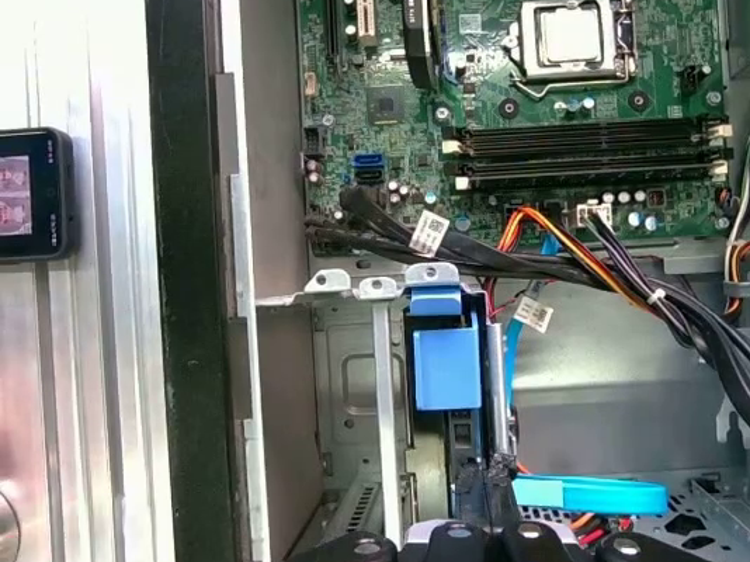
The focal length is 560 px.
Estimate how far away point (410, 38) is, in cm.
25.5
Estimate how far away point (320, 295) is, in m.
0.18
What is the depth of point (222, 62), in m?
0.17
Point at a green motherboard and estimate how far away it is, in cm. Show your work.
Location: (382, 134)
Opposite edges: (304, 87), (724, 87)
Span in pixels = 724 − 304 = 420 px
Actual span ≈ 24.3 cm
Distance from the camera = focal length × actual span ÷ span in pixels = 560 × 24.3 ÷ 420 = 32.4 cm
